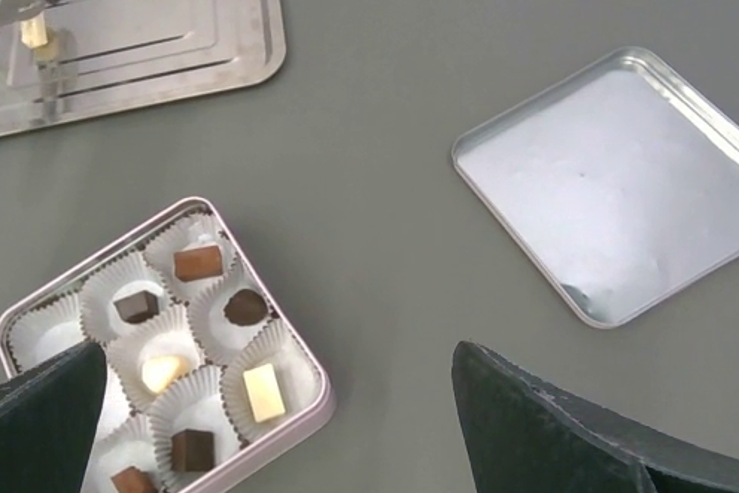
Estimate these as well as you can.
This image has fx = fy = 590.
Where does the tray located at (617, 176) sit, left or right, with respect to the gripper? Hmm, right.
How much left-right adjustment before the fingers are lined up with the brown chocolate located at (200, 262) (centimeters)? I'd say 6.5cm to the left.
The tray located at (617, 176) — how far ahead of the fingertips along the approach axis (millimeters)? Around 257mm forward.
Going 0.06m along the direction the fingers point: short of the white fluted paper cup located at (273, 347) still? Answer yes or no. yes
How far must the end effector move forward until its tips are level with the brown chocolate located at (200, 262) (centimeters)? 21.1cm in the pointing direction.
